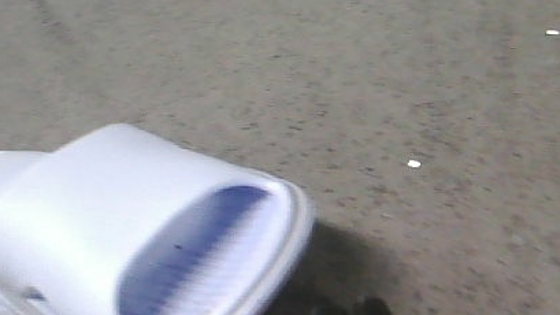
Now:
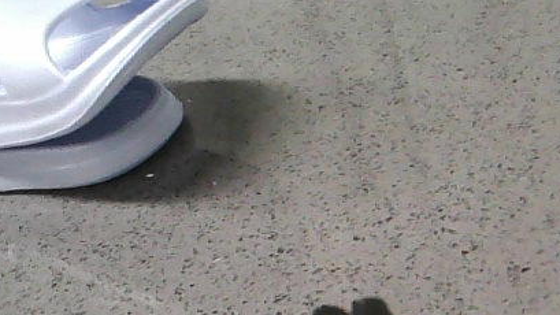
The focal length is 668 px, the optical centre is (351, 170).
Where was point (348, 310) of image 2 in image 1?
on the gripper
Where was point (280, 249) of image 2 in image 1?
out of view
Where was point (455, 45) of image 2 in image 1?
out of view
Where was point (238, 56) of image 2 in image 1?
[343, 188]
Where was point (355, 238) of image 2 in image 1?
out of view
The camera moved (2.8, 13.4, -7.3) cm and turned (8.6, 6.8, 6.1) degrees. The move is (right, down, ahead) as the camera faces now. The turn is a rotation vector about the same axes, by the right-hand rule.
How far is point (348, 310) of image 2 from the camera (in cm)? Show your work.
Same point in image 1: it moves with the camera, so can't triangulate
Estimated depth ≈ 24.0 cm
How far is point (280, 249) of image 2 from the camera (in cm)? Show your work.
Same point in image 1: out of view, so can't triangulate
Estimated depth ≈ 27.3 cm
